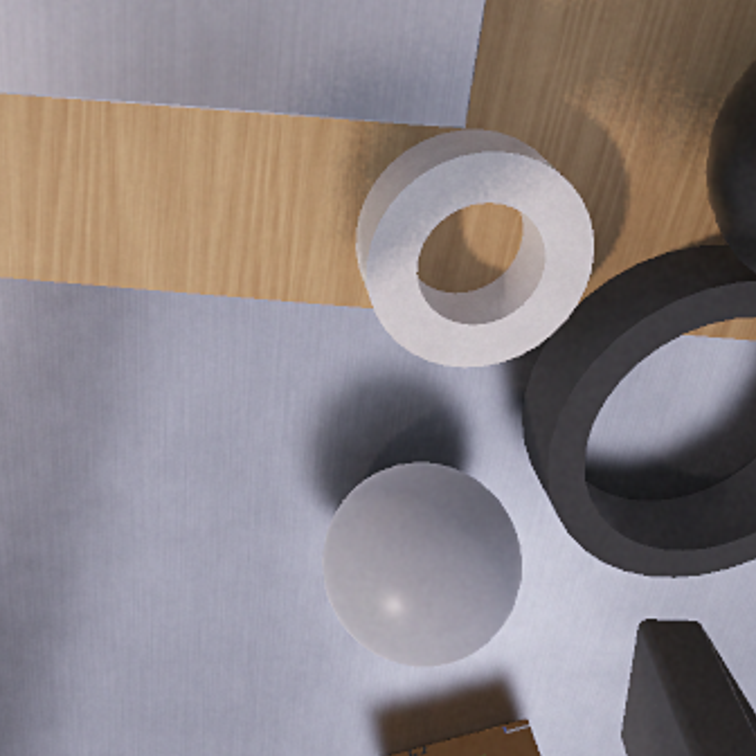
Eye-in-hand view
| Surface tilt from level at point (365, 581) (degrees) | 51 |
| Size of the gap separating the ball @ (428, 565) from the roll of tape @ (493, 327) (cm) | 3.1 |
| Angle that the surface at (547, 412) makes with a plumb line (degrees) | 1 |
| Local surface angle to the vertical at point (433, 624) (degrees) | 81 |
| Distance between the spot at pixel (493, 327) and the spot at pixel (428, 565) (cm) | 6.2 |
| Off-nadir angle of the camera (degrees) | 31 |
